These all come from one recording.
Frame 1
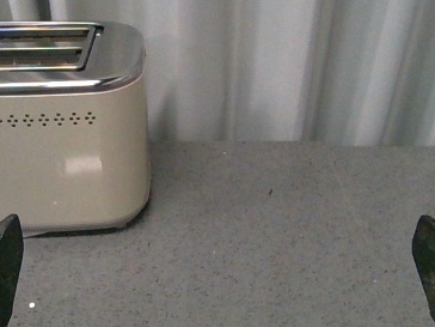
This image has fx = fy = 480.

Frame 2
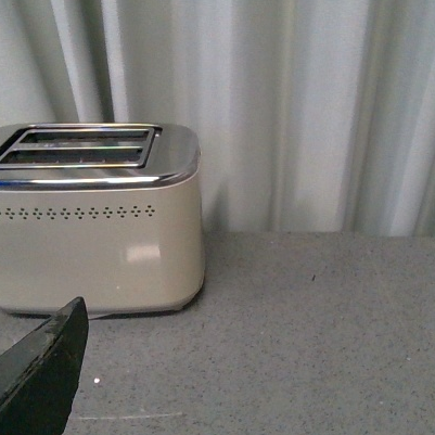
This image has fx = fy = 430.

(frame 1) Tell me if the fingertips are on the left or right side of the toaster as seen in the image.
right
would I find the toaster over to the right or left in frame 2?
left
